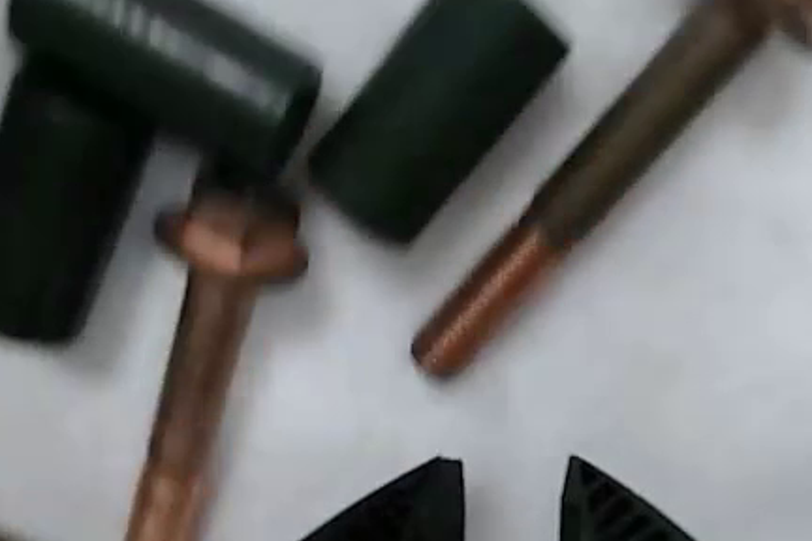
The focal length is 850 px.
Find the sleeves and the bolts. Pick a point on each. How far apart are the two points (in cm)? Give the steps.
Sleeves: pixel (440, 94), depth ≈ 11.2 cm
Bolts: pixel (626, 162), depth ≈ 12.3 cm
Difference in the image plane ≈ 2.7 cm
Depth difference = 12.3 − 11.2 = 1.1 cm
Distance = √(difference in the image plane² + depth difference²) = √(2.7² + 1.1²) = 2.9 cm
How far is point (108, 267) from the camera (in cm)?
13.6
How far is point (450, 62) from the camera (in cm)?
11.1
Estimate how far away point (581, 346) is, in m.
0.14
